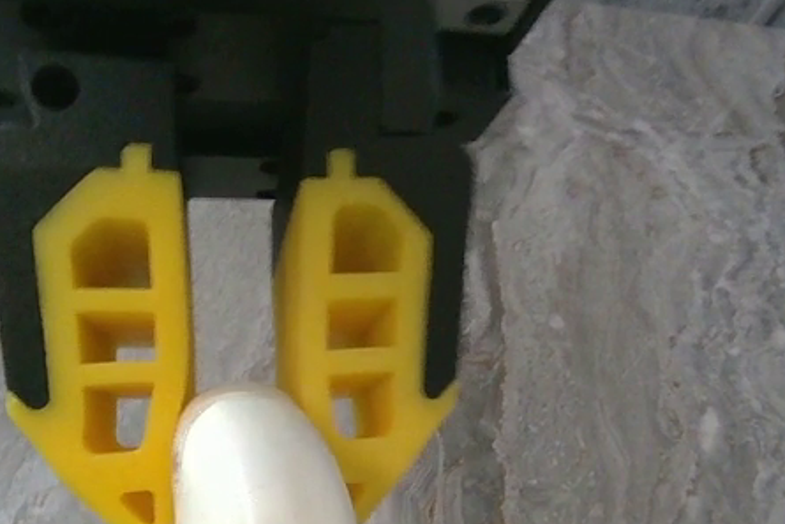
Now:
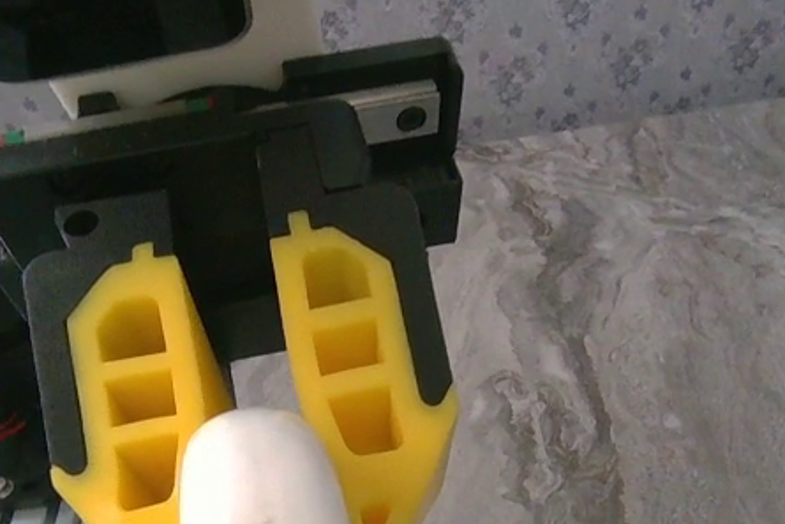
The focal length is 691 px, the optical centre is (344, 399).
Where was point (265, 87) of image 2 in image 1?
out of view
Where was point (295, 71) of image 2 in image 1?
moved
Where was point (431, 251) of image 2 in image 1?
hidden
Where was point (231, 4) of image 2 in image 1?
moved
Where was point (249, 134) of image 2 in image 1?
moved
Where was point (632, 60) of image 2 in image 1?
out of view
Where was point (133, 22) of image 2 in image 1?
moved
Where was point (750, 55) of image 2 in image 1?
out of view
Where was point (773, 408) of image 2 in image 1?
[641, 326]
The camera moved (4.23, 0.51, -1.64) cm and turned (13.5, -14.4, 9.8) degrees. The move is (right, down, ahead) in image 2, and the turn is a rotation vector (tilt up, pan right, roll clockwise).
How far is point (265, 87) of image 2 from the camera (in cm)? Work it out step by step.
Same point in image 1: out of view, so can't triangulate
Depth: about 13.8 cm
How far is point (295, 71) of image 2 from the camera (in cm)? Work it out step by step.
Same point in image 1: it moved, so can't triangulate
Depth: about 13.3 cm
